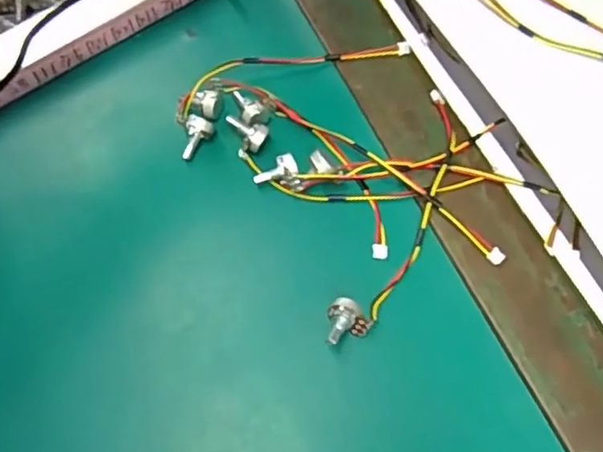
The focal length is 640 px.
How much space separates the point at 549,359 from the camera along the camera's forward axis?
0.314 m

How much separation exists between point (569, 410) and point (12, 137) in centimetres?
33.8

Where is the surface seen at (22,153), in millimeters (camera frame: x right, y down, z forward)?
(-162, -42, 376)

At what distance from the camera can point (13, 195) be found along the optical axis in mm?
376

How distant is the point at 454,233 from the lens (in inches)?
13.49

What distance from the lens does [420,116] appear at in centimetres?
37.4

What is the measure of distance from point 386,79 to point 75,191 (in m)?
0.199

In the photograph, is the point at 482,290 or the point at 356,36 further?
the point at 356,36

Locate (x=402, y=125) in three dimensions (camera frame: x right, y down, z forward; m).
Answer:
(0.059, -0.059, 0.372)

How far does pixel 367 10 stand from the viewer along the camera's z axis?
0.412 m

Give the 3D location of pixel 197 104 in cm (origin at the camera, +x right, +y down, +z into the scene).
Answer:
(-5.9, -6.9, 36.8)

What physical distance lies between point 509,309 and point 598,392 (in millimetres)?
57

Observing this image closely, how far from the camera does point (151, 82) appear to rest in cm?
39.0

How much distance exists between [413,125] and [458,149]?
1.23 inches

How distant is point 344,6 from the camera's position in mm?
412

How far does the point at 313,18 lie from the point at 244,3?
0.154 ft

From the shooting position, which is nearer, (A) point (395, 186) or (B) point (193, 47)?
(A) point (395, 186)

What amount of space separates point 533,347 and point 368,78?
18.4cm

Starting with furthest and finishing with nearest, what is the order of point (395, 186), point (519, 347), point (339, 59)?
1. point (339, 59)
2. point (395, 186)
3. point (519, 347)

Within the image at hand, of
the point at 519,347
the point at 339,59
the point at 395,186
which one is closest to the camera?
the point at 519,347

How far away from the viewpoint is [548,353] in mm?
315

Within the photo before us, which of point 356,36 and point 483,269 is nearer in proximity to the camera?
point 483,269

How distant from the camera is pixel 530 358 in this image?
1.034 feet
